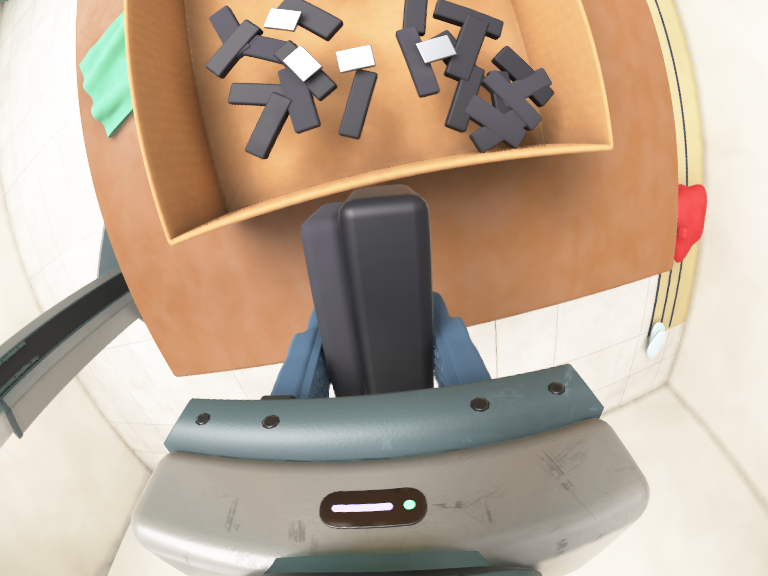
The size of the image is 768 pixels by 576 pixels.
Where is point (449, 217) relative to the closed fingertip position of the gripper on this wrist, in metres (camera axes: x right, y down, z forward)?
(0.068, -0.084, 0.137)

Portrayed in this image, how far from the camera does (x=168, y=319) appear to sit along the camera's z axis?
1.115 feet

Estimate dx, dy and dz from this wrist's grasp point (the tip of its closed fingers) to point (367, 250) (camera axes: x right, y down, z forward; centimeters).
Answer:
(-0.2, -2.6, -6.5)

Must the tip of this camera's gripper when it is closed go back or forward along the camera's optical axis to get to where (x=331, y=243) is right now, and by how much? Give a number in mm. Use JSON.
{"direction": "back", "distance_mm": 63}

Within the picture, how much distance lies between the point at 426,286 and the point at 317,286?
0.038 metres

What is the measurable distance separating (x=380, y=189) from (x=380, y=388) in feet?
0.259

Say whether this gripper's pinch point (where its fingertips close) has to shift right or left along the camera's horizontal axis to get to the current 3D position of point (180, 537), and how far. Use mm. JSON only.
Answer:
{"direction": "left", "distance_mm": 36}

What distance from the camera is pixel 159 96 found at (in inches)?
6.82

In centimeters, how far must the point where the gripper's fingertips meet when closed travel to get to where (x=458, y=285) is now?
18.7

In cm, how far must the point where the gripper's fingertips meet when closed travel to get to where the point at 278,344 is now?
23.5

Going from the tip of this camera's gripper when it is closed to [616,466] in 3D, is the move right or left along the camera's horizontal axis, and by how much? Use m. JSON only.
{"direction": "right", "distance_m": 0.048}

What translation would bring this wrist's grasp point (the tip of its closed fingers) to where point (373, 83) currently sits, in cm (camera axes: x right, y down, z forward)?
(-0.5, -16.1, 2.6)

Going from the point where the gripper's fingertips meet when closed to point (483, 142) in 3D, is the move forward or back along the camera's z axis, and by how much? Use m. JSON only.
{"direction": "forward", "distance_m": 0.044}

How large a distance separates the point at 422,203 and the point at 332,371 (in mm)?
74

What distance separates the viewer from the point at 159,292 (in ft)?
1.064

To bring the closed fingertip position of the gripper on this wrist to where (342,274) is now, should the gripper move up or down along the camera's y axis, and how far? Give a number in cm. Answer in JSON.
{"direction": "up", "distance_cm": 1.8}

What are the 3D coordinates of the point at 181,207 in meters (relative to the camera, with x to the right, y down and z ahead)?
(-0.162, -0.064, 0.206)

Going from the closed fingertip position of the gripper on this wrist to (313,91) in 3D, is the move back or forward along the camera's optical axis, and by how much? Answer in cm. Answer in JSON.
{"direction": "forward", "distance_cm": 2.7}

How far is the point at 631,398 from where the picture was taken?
4.935 feet

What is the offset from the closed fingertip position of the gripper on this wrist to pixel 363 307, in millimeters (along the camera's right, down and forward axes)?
(-4, -7, -57)
